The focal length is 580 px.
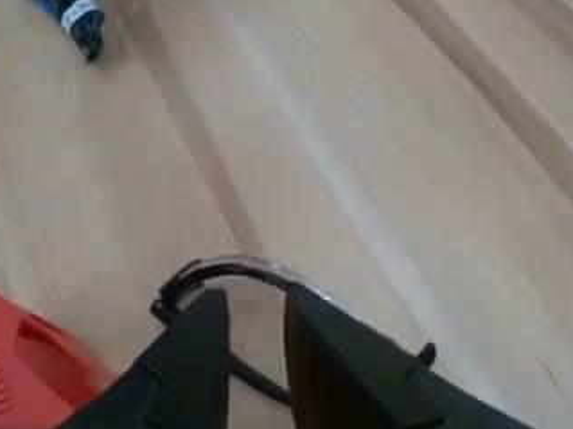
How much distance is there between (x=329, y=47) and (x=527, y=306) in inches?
5.42

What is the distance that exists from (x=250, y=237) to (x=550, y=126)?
127mm

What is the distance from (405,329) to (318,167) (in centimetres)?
7.3

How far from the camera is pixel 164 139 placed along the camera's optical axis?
0.256 m

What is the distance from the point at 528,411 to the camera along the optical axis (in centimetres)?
20.1

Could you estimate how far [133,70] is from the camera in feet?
0.902

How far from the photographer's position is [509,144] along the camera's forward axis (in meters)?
0.244

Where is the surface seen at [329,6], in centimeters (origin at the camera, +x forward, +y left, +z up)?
(28.1, -1.9, 9.9)

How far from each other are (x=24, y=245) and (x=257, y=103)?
121 mm

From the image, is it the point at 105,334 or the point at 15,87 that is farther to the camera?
the point at 15,87

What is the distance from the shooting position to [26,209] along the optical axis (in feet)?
0.808

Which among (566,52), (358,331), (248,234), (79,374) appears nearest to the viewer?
(358,331)

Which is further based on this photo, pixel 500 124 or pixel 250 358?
pixel 500 124

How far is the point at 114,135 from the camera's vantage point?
0.851 ft

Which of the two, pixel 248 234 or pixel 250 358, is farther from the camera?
pixel 248 234

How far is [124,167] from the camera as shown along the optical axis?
25.2 cm

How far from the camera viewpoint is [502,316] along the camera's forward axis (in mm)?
215

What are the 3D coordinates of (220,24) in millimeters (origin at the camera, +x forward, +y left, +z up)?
(282, 33, 93)

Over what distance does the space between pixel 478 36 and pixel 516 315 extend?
0.408ft

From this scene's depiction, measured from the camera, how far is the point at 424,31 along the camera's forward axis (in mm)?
270

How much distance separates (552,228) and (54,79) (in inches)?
9.01

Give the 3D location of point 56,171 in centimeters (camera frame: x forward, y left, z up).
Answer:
(25.4, 10.5, 2.0)

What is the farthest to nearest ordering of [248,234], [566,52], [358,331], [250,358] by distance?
1. [566,52]
2. [248,234]
3. [250,358]
4. [358,331]
